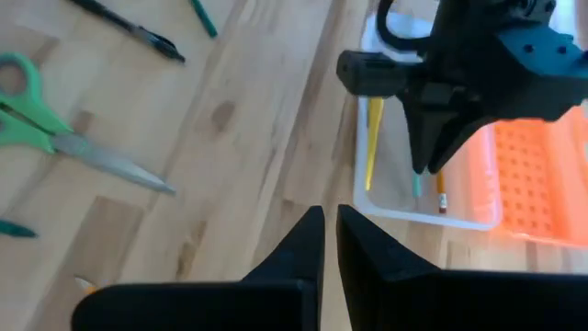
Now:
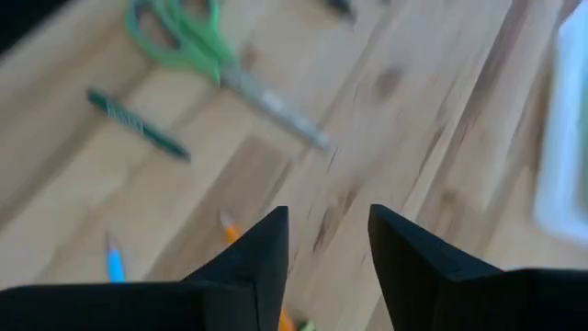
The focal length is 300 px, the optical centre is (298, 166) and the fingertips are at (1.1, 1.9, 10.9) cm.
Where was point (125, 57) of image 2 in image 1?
out of view
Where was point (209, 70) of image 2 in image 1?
[40, 144]
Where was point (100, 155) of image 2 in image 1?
out of view
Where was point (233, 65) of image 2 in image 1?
[66, 134]
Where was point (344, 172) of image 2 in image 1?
[195, 207]
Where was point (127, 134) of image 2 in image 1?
out of view
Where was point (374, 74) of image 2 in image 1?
[210, 111]
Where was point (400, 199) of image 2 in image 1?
[247, 217]
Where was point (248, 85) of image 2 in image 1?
[86, 150]
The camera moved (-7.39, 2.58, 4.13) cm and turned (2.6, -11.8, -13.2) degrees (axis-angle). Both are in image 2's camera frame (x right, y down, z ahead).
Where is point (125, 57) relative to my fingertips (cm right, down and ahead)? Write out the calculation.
In image 1: out of view, so can't triangulate
Estimated depth ≈ 22.7 cm
Right of the camera ≈ -13.3 cm
Down from the camera ≈ -8.4 cm
Offset = (right, down, depth) - fingertips = (-13.3, -8.4, 22.7) - (1.1, 1.9, 10.9) = (-14.4, -10.3, 11.8) cm
Would closing now pinch that exact spot? no
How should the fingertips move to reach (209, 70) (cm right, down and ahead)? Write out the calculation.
In image 1: (40, 144)
Lens distortion: small
Corrected for the turn = (40, 144) rotated by (-2.6, 11.8, 13.2) degrees = (141, 116)
Parallax in x = 141 - 209 = -68 px
Pixels from centre = 141 - 298 = -157 px
Depth = (focal length · move right - pixels from centre · move ahead) / parallax = (300 · (-7.39) - (-157) · 4.13) / (-68) = (-2217 - (-648.41)) / (-68) = -1568.59 / (-68) = 23.1 cm
Right of the camera ≈ -7.0 cm
Down from the camera ≈ -7.5 cm
Offset = (right, down, depth) - fingertips = (-7.0, -7.5, 23.1) - (1.1, 1.9, 10.9) = (-8.1, -9.4, 12.2) cm
Would closing now pinch that exact spot? no
